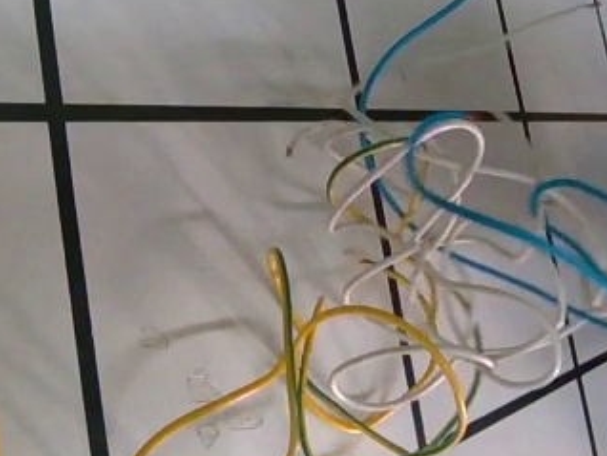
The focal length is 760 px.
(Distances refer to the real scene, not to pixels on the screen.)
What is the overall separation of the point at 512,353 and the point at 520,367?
0.03 metres

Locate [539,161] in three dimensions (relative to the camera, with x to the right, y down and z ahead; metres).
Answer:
(0.094, -0.027, 0.301)

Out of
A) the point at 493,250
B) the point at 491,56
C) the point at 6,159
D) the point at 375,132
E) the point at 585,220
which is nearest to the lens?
the point at 6,159

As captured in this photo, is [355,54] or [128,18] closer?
[128,18]

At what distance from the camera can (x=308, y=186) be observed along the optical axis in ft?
0.68

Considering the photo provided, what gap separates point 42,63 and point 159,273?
0.170ft

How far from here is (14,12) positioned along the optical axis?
15.2 centimetres

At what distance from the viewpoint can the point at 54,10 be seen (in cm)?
15.9

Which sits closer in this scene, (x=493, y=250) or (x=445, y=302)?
(x=445, y=302)

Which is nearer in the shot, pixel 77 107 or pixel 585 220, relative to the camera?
pixel 77 107

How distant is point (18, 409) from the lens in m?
0.14

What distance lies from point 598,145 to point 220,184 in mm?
224

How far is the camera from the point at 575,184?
1.035 ft

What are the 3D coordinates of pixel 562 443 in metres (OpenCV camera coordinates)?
(0.093, 0.077, 0.279)

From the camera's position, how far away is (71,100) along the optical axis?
159 mm

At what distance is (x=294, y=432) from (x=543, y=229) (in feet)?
0.42

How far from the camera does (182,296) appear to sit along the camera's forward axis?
0.17m

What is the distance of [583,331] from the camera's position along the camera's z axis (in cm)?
30.4

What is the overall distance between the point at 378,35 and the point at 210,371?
122 mm

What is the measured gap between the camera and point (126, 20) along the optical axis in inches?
6.76

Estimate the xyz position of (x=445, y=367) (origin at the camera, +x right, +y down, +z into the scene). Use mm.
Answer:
(36, 35, 197)

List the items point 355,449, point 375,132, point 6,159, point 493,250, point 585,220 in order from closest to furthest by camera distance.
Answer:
1. point 6,159
2. point 355,449
3. point 375,132
4. point 493,250
5. point 585,220
